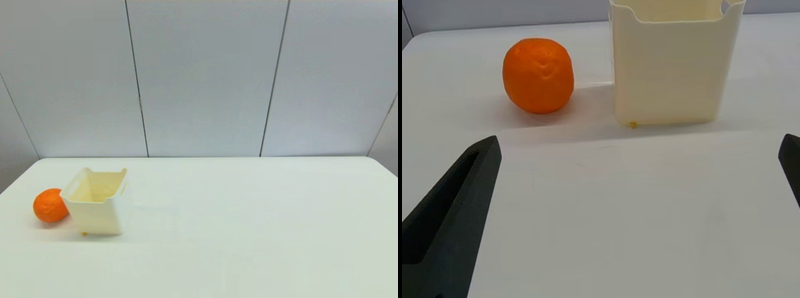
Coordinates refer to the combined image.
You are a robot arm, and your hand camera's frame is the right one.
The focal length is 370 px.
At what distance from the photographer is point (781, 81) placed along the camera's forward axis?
448 millimetres

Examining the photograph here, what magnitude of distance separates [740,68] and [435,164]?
379 millimetres

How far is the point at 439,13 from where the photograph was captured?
1.975ft

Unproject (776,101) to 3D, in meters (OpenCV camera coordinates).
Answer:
(0.199, -0.054, 0.413)

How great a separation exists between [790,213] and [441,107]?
377mm

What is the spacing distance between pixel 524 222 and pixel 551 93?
0.144 m

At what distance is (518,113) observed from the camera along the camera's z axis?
415 mm

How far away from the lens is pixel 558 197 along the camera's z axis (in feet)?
1.017

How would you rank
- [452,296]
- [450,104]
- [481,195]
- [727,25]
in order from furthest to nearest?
[450,104] → [727,25] → [481,195] → [452,296]

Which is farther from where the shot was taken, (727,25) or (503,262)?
(727,25)

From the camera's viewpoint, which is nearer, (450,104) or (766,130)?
(766,130)

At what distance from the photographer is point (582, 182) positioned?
323mm

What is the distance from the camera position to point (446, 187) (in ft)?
0.313

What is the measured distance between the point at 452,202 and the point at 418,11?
1.981 feet

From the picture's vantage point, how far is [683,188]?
0.311 m

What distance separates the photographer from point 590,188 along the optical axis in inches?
12.47

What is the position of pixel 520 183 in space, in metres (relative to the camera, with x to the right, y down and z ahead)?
(-0.070, 0.030, 0.326)
